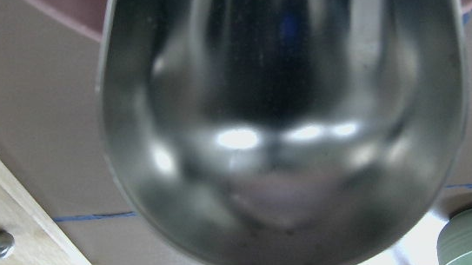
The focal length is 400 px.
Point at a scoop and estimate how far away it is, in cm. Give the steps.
Pixel: (283, 87)
Endpoints: (101, 74), (463, 74)
Apparent span = 463 - 101 = 362 px
Real span: about 9.2 cm
Depth = focal length * real span / apparent span = 400 * 9.2 / 362 = 10.2 cm
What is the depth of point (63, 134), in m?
0.319
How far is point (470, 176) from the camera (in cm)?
46.1
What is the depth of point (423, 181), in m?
0.102
